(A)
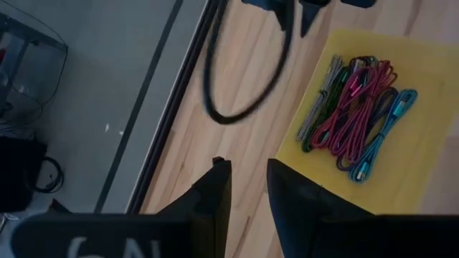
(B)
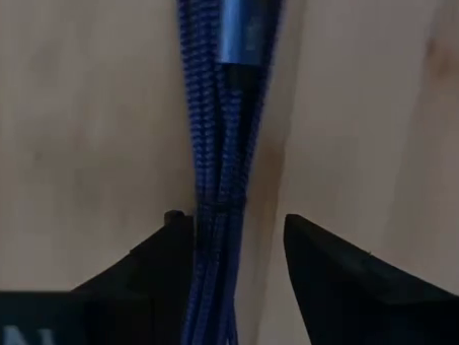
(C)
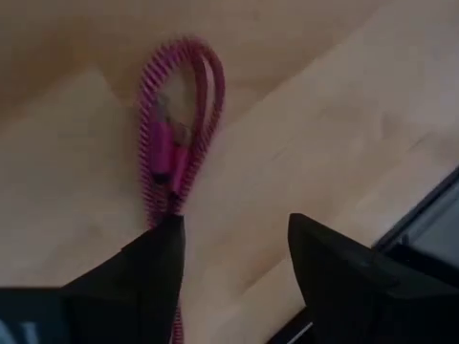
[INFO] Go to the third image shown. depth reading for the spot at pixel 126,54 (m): 0.10
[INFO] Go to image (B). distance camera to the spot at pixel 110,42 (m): 0.10
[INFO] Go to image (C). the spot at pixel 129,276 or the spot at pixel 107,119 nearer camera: spot at pixel 129,276
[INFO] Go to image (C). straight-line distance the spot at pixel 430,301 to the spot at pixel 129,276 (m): 0.05
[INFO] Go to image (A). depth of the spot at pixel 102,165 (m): 1.75
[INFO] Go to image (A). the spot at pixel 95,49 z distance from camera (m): 2.06
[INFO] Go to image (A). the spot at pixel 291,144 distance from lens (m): 0.42
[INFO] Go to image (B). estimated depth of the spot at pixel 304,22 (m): 0.12
